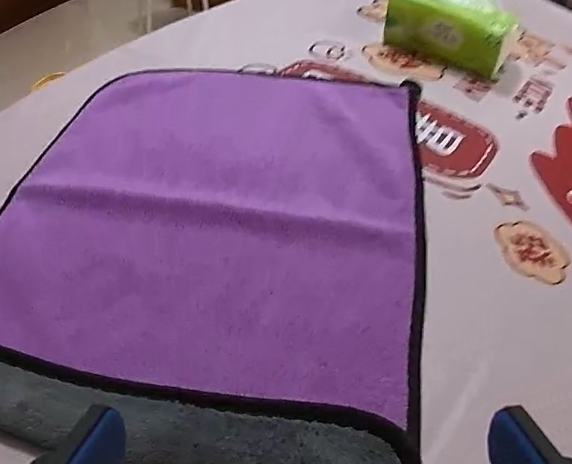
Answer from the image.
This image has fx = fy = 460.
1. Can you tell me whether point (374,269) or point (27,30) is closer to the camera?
Point (374,269)
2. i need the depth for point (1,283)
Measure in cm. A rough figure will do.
~25 centimeters
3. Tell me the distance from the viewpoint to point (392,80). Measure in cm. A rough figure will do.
~42 centimeters
